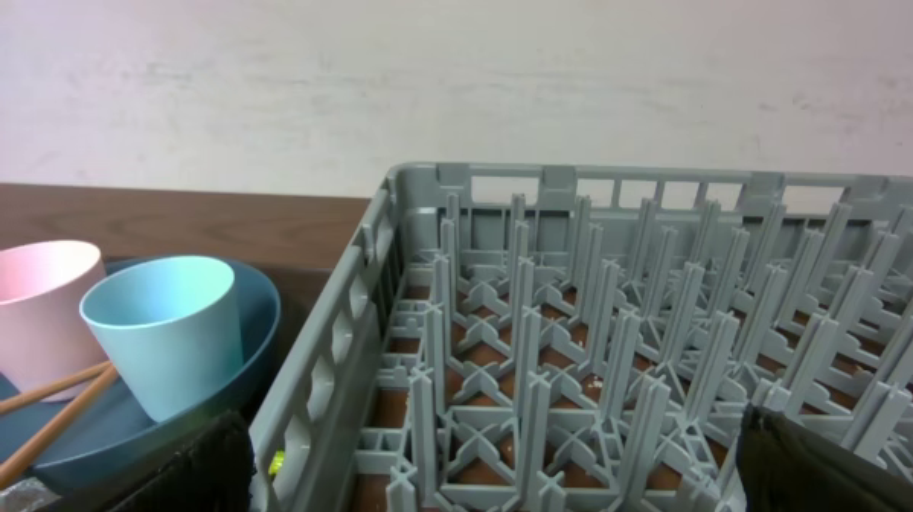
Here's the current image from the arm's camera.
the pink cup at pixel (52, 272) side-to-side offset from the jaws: Left: 27.4cm.
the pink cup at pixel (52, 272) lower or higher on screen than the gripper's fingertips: Higher.
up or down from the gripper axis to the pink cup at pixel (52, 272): Down.
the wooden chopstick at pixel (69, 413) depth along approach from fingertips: 12.9cm.
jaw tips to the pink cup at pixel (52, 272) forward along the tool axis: 20.8cm.
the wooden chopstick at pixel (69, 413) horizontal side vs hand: Left.
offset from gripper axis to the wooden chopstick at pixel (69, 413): Left: 21.8cm, then down: 10.3cm.
